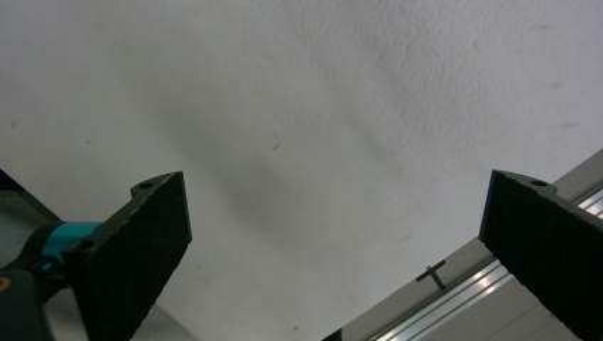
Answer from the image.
The range from the camera to the spot at (498, 94) is 14.9 cm.
Measured from the camera, the spot at (484, 46) is 14.2 cm away.
Checking the spot at (408, 165) against the spot at (132, 53), the one with less depth is the spot at (132, 53).
In this image, the depth of the spot at (73, 132) is roughly 13.1 cm.
Along the camera's viewing axis, the spot at (526, 171) is 16.1 cm out.
